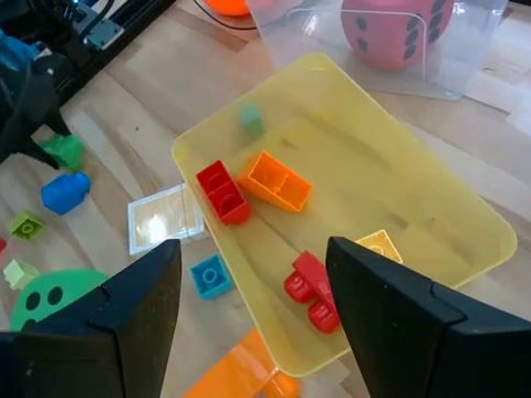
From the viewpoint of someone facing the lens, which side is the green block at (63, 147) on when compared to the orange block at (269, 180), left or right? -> right
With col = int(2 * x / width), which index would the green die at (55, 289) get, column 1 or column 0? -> column 0
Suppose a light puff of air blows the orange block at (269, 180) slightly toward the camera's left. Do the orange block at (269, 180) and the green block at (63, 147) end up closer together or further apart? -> closer together
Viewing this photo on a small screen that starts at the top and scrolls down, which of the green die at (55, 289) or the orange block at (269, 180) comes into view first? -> the orange block
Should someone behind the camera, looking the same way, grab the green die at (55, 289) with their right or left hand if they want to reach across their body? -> right
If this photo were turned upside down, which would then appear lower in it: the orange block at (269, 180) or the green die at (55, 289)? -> the orange block
